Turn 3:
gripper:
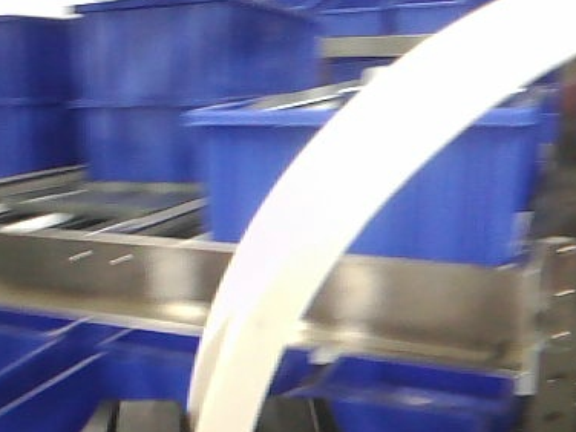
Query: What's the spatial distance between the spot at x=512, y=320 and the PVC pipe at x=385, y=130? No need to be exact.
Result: 762 mm
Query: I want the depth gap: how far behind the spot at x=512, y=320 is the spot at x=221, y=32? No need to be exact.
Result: 476 mm
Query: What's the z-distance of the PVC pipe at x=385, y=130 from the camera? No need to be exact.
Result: 87 mm
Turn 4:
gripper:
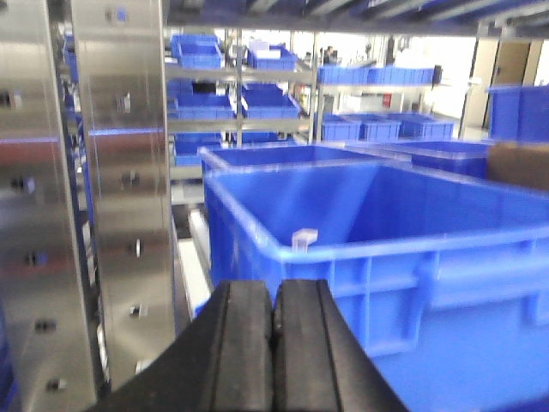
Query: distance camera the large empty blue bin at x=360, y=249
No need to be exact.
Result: 289 mm
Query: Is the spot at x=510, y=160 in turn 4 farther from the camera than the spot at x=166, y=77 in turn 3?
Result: no
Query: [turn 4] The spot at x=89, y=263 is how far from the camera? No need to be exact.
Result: 278 mm
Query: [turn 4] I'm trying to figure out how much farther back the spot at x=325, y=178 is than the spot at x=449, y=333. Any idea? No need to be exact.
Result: 386 mm
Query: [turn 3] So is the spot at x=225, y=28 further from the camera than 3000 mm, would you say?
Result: no
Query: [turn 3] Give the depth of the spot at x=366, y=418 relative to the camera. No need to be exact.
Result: 1405 mm
